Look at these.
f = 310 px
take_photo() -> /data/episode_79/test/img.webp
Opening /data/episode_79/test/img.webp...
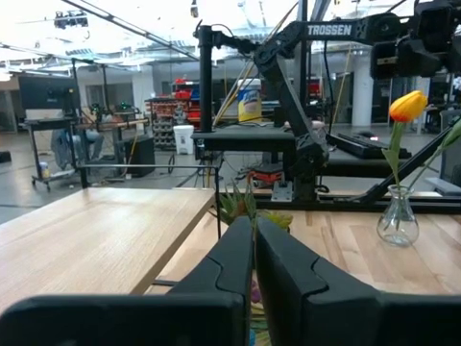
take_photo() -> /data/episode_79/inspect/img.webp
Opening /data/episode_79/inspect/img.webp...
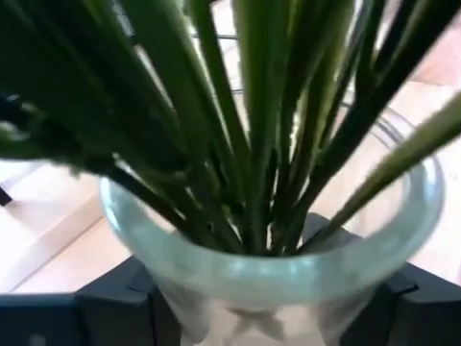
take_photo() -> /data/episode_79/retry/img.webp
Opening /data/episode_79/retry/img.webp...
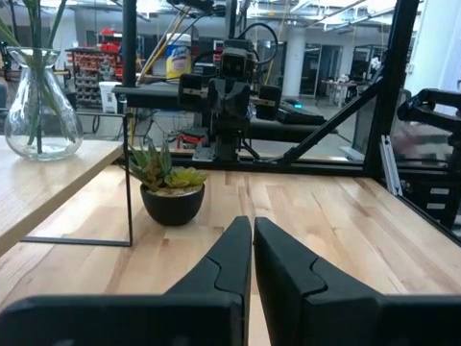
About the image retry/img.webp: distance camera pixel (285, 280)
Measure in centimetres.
7
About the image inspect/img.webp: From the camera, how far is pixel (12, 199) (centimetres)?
29
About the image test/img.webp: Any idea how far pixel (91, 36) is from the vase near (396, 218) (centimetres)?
479
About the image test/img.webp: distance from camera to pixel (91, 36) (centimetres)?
429
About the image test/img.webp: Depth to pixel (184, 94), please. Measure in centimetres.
435
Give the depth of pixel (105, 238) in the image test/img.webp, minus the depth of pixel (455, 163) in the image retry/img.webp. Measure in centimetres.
-57
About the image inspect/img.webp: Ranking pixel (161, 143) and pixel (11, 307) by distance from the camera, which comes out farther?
pixel (161, 143)
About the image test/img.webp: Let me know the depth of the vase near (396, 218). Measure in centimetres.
55
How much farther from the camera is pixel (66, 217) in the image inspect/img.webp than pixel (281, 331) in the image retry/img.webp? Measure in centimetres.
19
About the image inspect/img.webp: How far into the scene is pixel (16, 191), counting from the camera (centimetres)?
30
